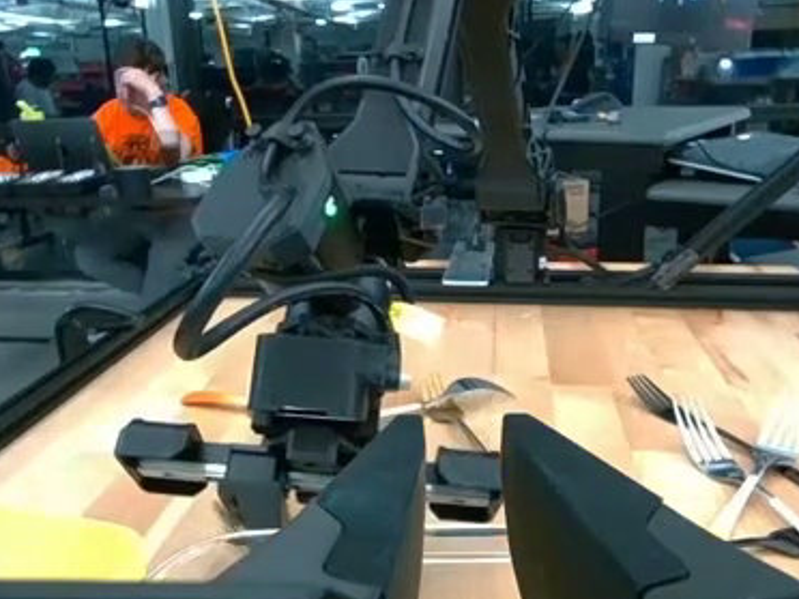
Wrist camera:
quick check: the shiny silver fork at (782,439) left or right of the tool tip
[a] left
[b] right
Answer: b
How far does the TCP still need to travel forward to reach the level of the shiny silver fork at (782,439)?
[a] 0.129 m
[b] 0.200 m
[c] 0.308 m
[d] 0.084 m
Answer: c
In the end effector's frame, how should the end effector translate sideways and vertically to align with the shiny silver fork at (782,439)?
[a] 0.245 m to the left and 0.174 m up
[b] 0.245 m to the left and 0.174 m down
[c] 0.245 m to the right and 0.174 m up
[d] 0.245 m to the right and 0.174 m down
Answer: d
